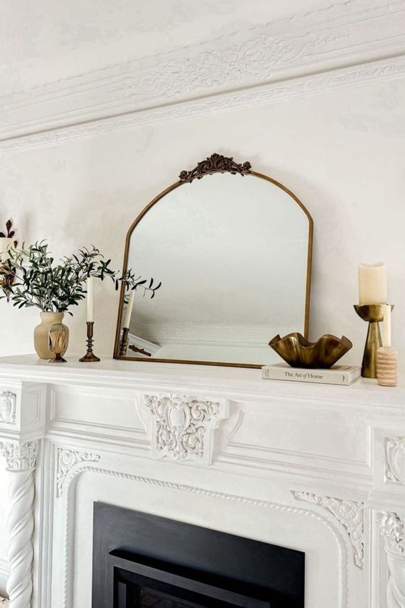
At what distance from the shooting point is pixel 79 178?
7.00 ft

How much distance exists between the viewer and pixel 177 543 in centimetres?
165

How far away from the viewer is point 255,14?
165 centimetres

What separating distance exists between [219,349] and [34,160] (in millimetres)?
1420

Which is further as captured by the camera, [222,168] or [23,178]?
[23,178]

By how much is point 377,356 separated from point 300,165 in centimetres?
79

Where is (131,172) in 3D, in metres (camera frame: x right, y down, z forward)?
(-0.32, -0.59, 2.00)

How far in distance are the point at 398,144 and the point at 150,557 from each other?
174 cm

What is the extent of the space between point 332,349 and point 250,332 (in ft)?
1.39

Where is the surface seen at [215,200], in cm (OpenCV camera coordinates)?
(5, -41, 176)

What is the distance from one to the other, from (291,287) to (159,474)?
851mm

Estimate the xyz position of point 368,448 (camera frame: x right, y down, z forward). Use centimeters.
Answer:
(50, 43, 134)

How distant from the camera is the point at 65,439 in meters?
1.89

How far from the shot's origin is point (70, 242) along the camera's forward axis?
2.12 m

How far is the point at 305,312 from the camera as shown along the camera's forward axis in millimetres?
1558

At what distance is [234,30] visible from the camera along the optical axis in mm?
1743

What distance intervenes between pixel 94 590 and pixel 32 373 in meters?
0.94

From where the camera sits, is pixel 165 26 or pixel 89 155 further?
pixel 89 155

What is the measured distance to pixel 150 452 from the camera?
1650mm

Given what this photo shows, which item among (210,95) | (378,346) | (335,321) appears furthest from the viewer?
(210,95)

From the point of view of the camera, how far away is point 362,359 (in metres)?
1.39

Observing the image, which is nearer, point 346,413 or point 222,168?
point 346,413

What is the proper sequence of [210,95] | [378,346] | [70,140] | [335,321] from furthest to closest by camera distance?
1. [70,140]
2. [210,95]
3. [335,321]
4. [378,346]
